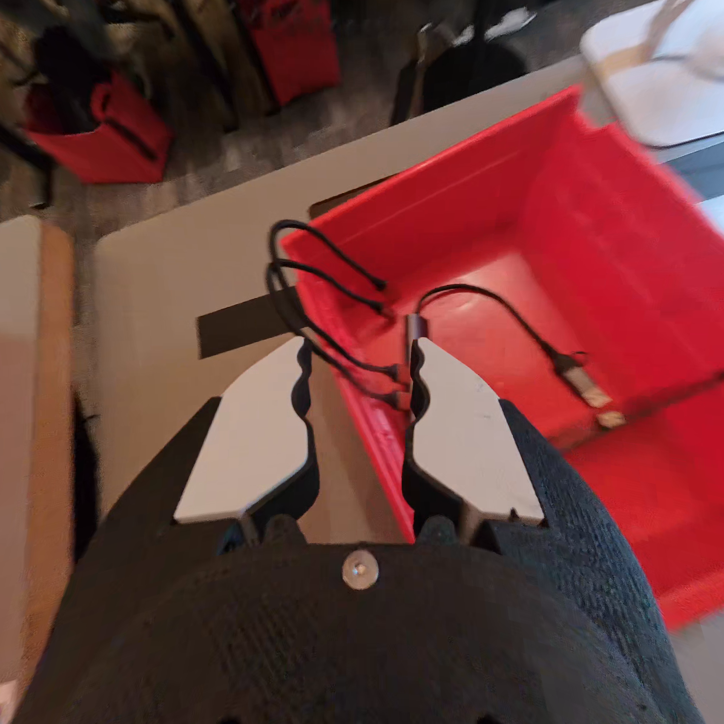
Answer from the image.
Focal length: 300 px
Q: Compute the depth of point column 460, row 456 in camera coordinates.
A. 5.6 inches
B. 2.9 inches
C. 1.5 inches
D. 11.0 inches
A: B
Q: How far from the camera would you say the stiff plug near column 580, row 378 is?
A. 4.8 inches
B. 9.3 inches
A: B
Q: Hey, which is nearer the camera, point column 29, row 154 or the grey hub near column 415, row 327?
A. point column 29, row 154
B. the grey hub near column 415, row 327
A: B
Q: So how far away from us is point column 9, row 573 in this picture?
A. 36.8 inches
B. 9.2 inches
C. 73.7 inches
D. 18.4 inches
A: B
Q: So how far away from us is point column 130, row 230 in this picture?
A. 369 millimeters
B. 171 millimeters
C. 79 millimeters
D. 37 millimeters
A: A
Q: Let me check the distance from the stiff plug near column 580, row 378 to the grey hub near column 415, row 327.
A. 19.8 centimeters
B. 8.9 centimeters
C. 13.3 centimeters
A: C
